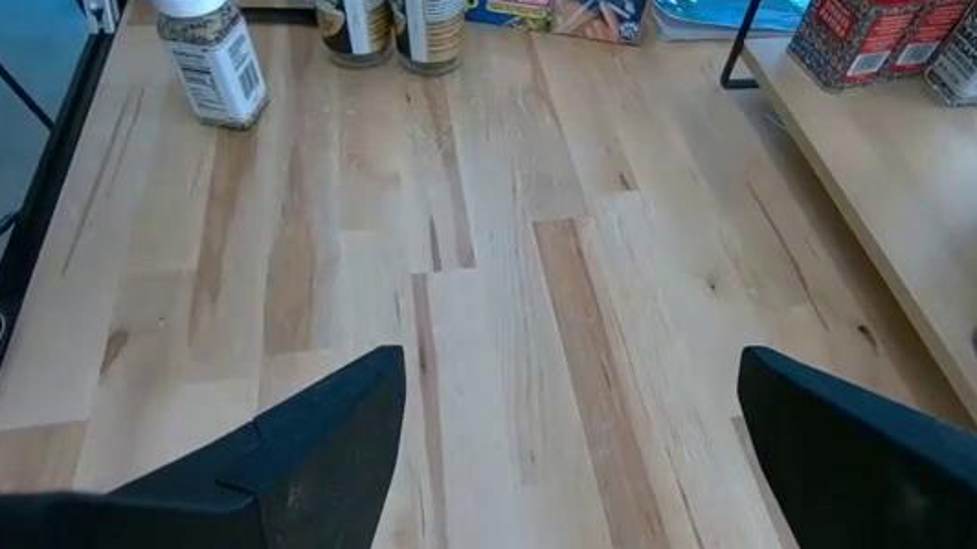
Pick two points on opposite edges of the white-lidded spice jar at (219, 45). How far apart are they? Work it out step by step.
Actual size ≈ 5.2 cm
Opposite edges: (177, 65), (247, 32)
Size in the image = √((247 − 177)² + (65 − 32)²) = 77 px
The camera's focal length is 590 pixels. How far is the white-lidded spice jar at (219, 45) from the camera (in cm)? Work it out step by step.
Distance = focal length × actual size ÷ size in the image = 590 × 5.2 ÷ 77 = 39.8 cm
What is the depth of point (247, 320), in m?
0.360
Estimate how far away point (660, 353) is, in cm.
36.8
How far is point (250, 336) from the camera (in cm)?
35.4
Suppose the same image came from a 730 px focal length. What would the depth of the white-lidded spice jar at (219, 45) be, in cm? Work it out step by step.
Distance = focal length × actual size ÷ size in the image = 730 × 5.2 ÷ 77 = 49.3 cm
